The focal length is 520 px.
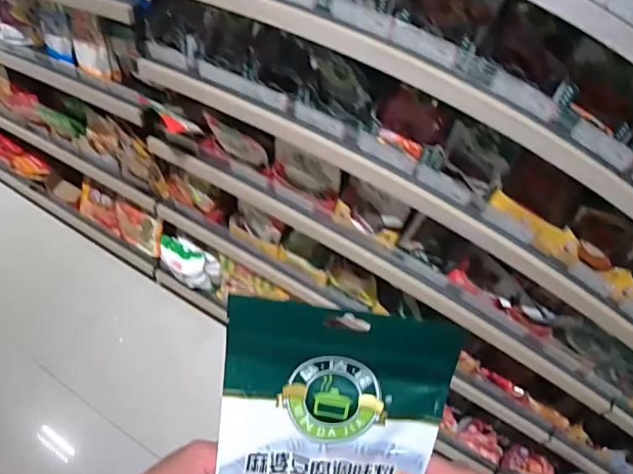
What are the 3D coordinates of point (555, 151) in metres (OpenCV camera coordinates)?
(0.351, -0.128, 0.687)

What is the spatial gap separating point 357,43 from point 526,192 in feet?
1.181

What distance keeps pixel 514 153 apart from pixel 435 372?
0.595 meters

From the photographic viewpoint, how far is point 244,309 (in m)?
0.273

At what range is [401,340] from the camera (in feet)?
0.906

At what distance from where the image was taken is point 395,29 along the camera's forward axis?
695 millimetres

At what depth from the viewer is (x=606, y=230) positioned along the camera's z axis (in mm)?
781

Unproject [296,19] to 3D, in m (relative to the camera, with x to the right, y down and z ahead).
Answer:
(-0.020, -0.337, 0.745)

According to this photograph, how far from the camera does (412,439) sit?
10.83 inches

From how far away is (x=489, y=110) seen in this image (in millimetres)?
708

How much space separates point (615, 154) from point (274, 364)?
61.7cm

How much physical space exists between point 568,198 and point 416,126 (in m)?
0.284

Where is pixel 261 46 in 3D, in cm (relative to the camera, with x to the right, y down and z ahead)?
(-9.3, -36.0, 91.9)

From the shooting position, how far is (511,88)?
2.183ft

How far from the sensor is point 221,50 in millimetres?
938

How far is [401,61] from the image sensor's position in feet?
2.383
